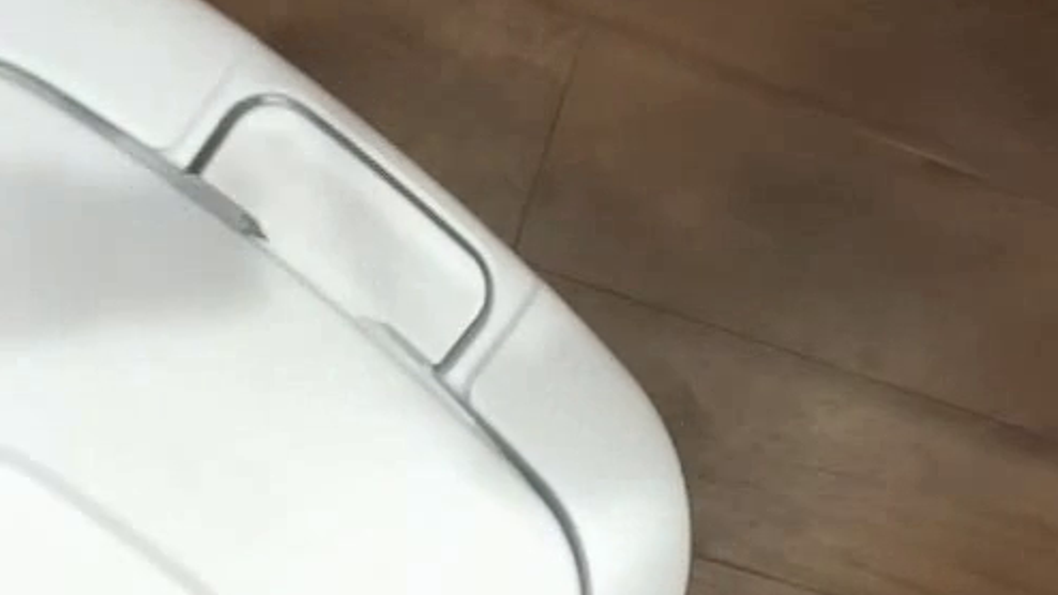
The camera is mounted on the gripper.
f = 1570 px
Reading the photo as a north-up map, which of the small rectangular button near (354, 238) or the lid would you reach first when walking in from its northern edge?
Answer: The small rectangular button.
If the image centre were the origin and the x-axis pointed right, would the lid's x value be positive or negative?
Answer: Negative.
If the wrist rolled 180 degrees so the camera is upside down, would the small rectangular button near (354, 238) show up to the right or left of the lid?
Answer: Left.
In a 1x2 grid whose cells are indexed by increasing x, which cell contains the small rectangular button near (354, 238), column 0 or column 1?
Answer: Column 0.
